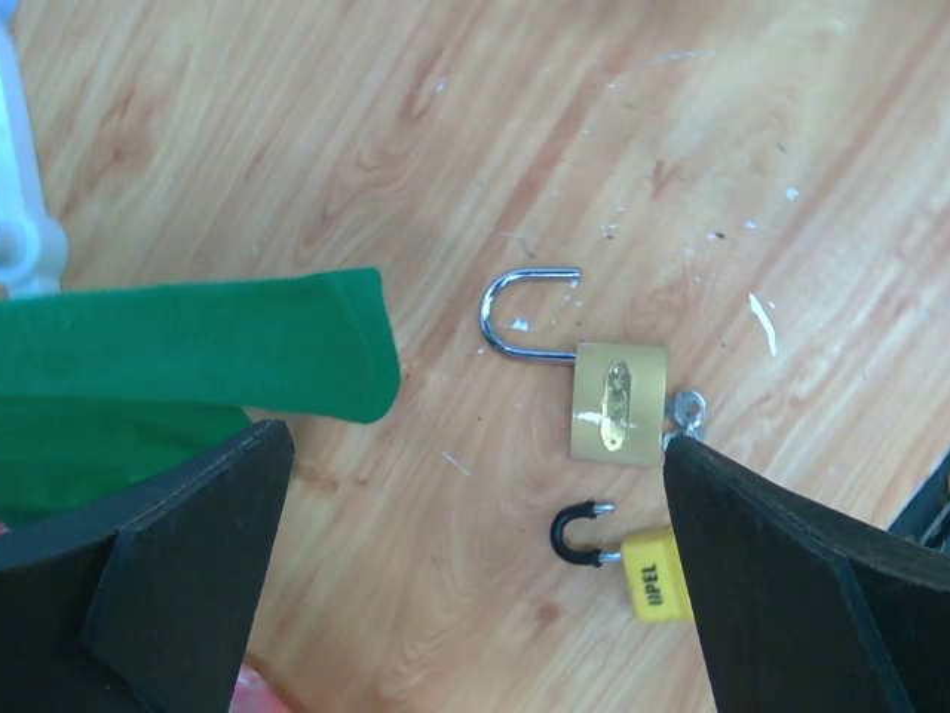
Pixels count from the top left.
Does the ray from the fingers go within 5 centimetres of the green cloth at [134, 357]?
no
My fingers vs the small yellow padlock at [653, 572]: how far apart, left to right, in cm? A rough figure will do.
9 centimetres to the right
Report the distance the small yellow padlock at [653, 572] lies ahead of the fingertips along the gripper's heading. [cm] A rough figure will do.
roughly 5 centimetres
Still short of the green cloth at [134, 357] after the jaws advance 5.2 centimetres straight ahead?
no
